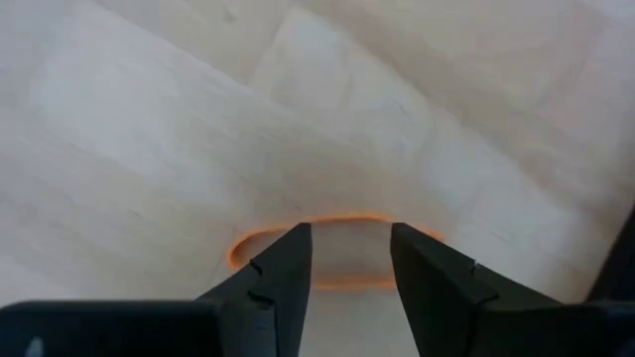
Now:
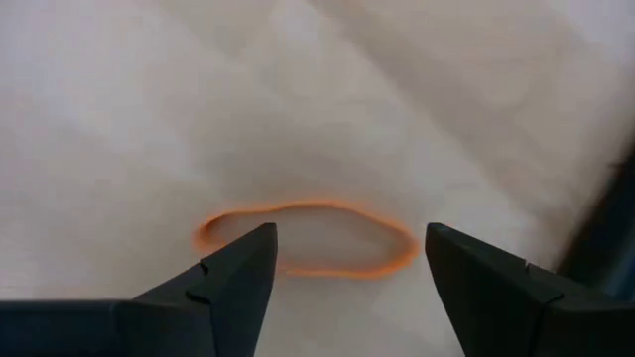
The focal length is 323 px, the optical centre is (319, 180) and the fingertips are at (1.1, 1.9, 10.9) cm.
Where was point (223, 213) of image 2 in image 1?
[249, 235]
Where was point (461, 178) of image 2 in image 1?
[491, 177]
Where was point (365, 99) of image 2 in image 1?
[384, 106]
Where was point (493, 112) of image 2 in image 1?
[518, 105]
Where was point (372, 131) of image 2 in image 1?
[394, 137]
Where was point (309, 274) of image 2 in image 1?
[338, 287]
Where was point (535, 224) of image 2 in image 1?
[577, 218]
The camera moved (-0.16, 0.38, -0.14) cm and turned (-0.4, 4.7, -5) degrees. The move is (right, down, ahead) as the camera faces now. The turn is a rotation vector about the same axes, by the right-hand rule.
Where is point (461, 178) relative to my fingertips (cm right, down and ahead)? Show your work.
Match in image 1: (491, 177)
Lens distortion: small
Corrected for the turn = (491, 177) rotated by (0.4, -4.7, 5) degrees = (458, 188)
Disparity in y = 188 − 178 = 10 px
Pixels from centre = 188 − 180 = 8 px
Depth = (focal length × move down − pixels from centre × move ahead) ÷ disparity = (323 × 0.38 − 8 × (-0.14)) ÷ 10 = (122.74 − (-1.12)) ÷ 10 = 123.86 ÷ 10 = 12.4 cm
Right of the camera = (x − centre x) × depth ÷ focal length = (461 − 319) × 12.4 ÷ 323 = 5.5 cm
Down from the camera = (y − centre y) × depth ÷ focal length = (178 − 180) × 12.4 ÷ 323 = -0.1 cm
From the fingertips = (right, down, depth) − fingertips = (5.5, -0.1, 12.4) − (1.1, 1.9, 10.9) = (4.4, -2.0, 1.5) cm
Between the fingers? no
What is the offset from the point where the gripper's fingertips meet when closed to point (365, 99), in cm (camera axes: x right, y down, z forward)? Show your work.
Match in image 1: (384, 106)
Lens distortion: small
Corrected for the turn = (384, 106) rotated by (0.4, -4.7, 5) degrees = (363, 109)
Disparity in y = 109 − 99 = 10 px
Pixels from centre = 109 − 180 = -71 px
Depth = (focal length × move down − pixels from centre × move ahead) ÷ disparity = (323 × 0.38 − (-71) × (-0.14)) ÷ 10 = (122.74 − 9.94) ÷ 10 = 112.8 ÷ 10 = 11.3 cm
Right of the camera = (x − centre x) × depth ÷ focal length = (365 − 319) × 11.3 ÷ 323 = 1.6 cm
Down from the camera = (y − centre y) × depth ÷ focal length = (99 − 180) × 11.3 ÷ 323 = -2.8 cm
From the fingertips = (right, down, depth) − fingertips = (1.6, -2.8, 11.3) − (1.1, 1.9, 10.9) = (0.5, -4.7, 0.4) cm
Between the fingers? no
